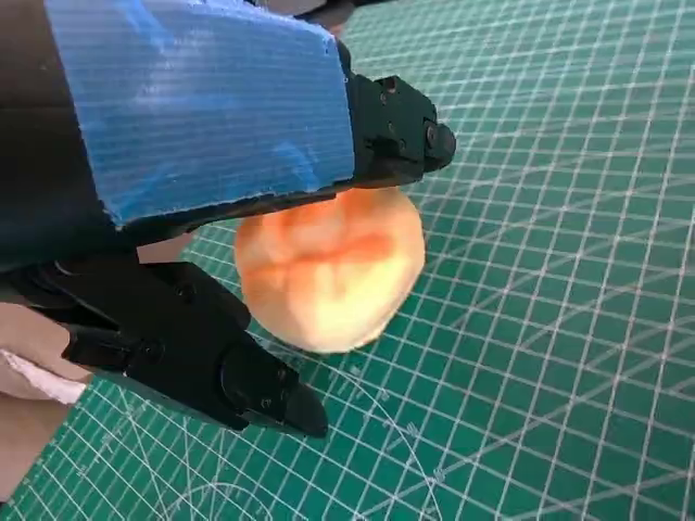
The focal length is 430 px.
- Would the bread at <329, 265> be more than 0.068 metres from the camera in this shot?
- yes
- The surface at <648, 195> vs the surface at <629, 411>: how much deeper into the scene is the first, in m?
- 0.033 metres
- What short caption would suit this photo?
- Robot gripper over a bun
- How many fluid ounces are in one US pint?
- 16 fluid ounces
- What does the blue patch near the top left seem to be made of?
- It seems to be made of adhesive tape.
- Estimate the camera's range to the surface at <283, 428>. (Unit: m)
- 0.106 metres
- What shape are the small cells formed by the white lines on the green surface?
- Squares
